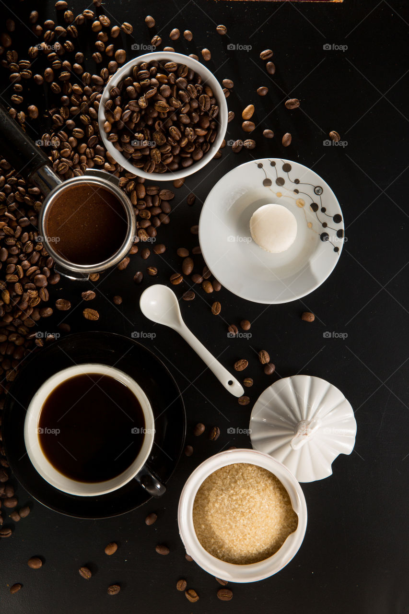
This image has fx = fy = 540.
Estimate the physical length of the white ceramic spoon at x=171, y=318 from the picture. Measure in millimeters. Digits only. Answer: 112
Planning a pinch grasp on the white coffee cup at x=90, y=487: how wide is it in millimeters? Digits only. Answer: 91
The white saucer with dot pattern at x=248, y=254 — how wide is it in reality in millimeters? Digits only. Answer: 111
